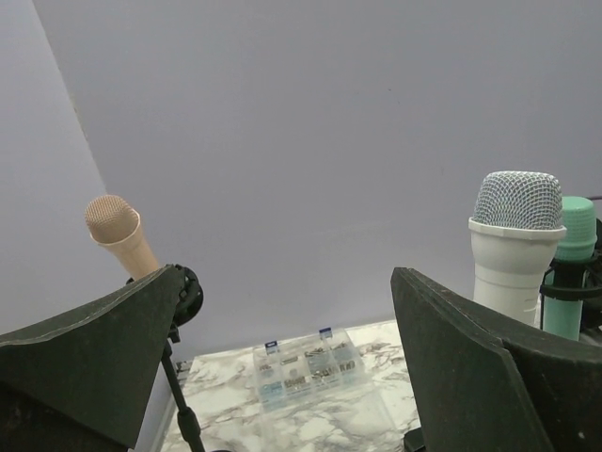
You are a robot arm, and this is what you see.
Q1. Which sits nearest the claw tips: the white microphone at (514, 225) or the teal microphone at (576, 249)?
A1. The white microphone

